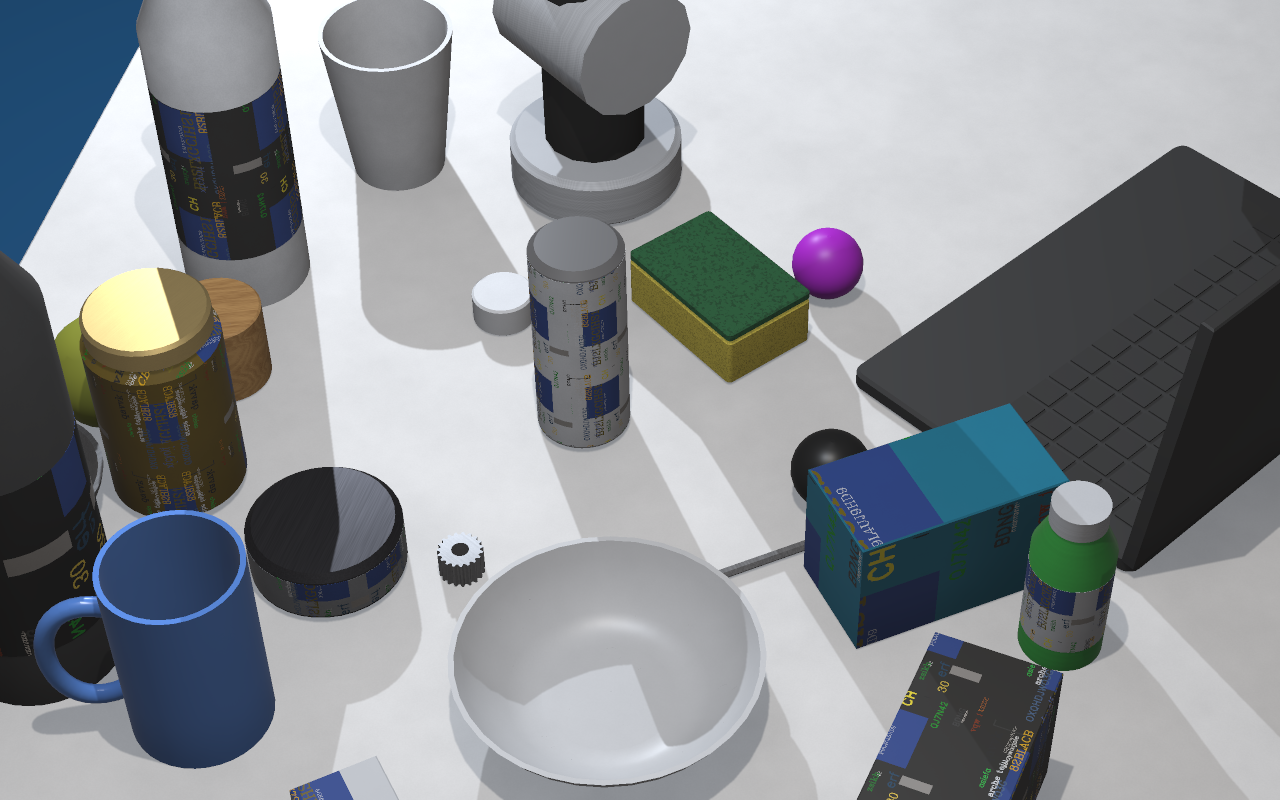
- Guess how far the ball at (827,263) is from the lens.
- About 1.42 metres from the camera.
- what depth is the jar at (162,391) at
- That's 1.25 metres.
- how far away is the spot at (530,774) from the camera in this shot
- Estimated at 1.20 metres.
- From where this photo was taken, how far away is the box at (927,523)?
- Depth: 1.21 metres.
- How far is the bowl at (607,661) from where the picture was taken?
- Roughly 1.25 metres.
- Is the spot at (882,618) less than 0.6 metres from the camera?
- No
